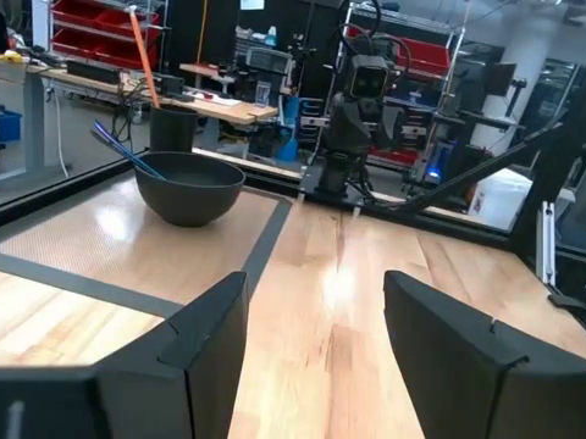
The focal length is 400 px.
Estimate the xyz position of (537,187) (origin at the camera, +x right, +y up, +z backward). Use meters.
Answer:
(0.439, 0.058, -0.716)

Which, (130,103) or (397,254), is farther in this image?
(130,103)

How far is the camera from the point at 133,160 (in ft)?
1.664

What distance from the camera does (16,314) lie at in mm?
318

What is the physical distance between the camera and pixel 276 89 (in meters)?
2.923

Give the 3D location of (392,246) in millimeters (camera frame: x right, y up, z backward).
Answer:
(160, -44, -640)

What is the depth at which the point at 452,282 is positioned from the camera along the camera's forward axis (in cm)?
56.4

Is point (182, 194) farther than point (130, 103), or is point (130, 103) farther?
point (130, 103)

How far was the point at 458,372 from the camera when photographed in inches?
2.77

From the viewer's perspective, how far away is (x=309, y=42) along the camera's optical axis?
360.8 centimetres

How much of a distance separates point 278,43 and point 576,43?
2.832m

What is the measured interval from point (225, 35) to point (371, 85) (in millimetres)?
3670

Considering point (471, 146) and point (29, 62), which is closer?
point (29, 62)

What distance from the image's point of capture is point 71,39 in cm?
388.9

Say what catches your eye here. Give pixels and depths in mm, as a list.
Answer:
- bowl (191, 187): 480 mm

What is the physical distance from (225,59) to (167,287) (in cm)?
383.2

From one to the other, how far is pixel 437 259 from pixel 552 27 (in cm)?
429.6

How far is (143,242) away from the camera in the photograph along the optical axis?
474mm
